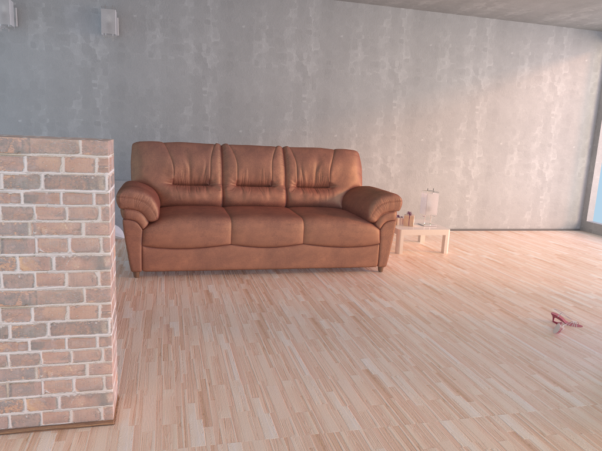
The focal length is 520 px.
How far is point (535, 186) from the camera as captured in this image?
257 inches

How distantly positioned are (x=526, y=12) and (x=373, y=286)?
3.72m

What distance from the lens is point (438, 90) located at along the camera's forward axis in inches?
235

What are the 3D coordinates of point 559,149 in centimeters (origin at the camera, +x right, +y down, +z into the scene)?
(323, -95, 651)

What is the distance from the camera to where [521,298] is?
3.77 metres

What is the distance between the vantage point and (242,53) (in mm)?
5339

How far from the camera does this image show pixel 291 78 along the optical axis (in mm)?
5513

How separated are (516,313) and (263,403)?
6.69ft

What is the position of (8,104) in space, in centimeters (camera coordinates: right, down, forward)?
(-275, -114, 490)

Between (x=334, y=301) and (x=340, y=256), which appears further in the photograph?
(x=340, y=256)

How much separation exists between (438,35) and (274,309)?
13.3 ft

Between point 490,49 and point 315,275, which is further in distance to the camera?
point 490,49

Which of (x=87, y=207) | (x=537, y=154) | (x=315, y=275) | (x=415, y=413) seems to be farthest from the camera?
(x=537, y=154)

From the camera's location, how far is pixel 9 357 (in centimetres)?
183

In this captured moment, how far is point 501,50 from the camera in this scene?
6059 millimetres

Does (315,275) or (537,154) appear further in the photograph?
(537,154)

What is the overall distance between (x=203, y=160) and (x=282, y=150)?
0.73m

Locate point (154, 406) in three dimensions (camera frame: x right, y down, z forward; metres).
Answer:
(-0.59, 0.73, 2.11)

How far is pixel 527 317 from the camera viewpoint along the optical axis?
3.37 m

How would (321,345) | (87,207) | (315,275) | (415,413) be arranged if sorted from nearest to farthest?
(87,207)
(415,413)
(321,345)
(315,275)

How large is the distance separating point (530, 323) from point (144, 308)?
2404 millimetres

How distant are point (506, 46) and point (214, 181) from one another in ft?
12.8

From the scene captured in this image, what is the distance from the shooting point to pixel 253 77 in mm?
5412
